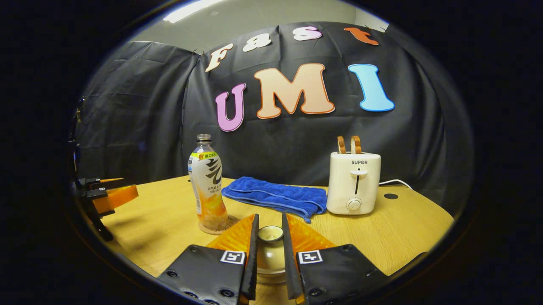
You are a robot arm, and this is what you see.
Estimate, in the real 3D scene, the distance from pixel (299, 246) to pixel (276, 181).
26.0 inches
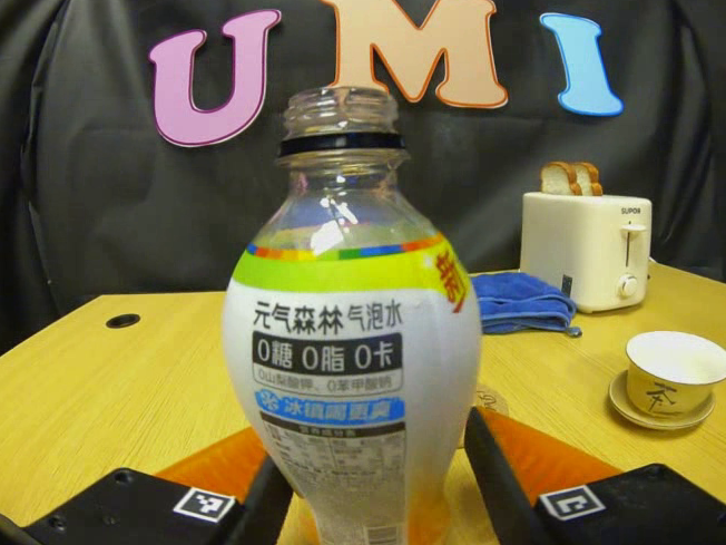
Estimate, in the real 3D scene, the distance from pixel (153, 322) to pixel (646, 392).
24.1 inches
